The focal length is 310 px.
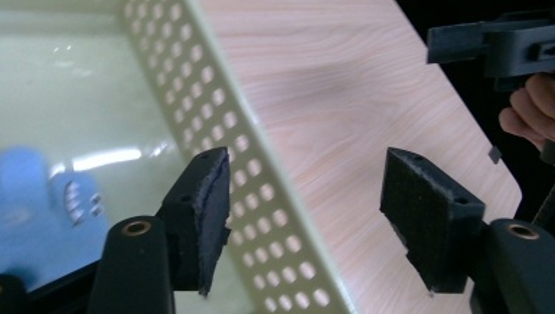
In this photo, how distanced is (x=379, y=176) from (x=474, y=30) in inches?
6.77

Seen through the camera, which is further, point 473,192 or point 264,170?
point 473,192

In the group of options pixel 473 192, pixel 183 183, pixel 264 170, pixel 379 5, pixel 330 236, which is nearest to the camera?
pixel 183 183

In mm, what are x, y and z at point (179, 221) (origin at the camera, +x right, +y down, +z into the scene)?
(-22, 14, 70)

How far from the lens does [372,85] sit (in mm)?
410

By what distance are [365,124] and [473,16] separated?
420 millimetres

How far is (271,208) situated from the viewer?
170 millimetres

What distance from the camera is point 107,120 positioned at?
20.6 cm

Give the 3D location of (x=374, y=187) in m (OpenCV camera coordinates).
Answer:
(0.101, 0.032, 0.326)

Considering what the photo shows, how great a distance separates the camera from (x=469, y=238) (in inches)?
2.75

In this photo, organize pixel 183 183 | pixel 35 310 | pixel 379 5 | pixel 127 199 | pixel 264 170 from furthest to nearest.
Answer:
pixel 379 5 → pixel 127 199 → pixel 264 170 → pixel 183 183 → pixel 35 310

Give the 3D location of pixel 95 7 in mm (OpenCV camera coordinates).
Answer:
(-131, -108, 223)

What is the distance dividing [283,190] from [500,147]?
57.9 cm

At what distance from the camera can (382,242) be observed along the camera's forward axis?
0.300 meters

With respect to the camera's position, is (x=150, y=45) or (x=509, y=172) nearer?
(x=150, y=45)

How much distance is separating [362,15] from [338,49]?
126 mm

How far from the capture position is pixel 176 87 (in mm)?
206

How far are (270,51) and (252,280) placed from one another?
0.228m

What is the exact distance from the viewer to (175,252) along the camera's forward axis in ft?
0.234

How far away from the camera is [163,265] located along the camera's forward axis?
0.055 m

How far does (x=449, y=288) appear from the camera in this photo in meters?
0.074

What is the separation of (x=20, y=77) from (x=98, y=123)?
0.049 metres

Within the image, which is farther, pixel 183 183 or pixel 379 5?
pixel 379 5
